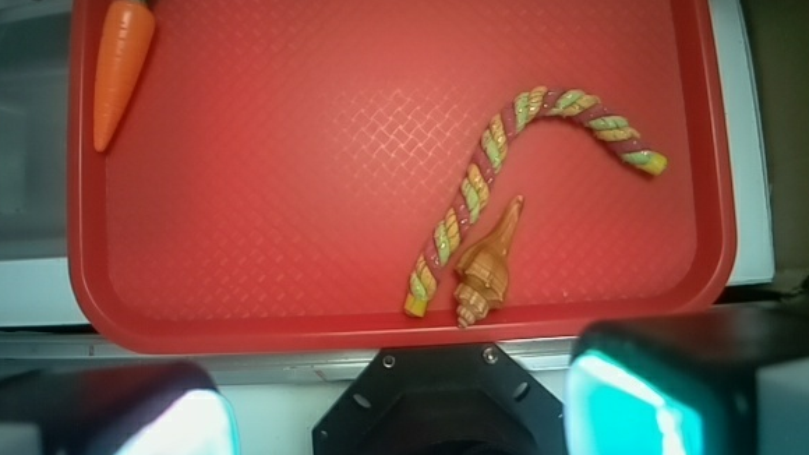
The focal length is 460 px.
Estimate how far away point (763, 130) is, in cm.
30.1
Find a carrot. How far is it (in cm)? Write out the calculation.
Position in the image: (129, 25)
Opposite edges: (97, 68), (135, 80)
Size in pixels = √((135 − 97)² + (80 − 68)²) = 40 px
Physical size ≈ 2.5 cm
Depth = focal length × physical size ÷ size in pixels = 460 × 2.5 ÷ 40 = 28.8 cm
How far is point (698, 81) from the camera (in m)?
0.285
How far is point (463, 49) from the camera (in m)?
0.294
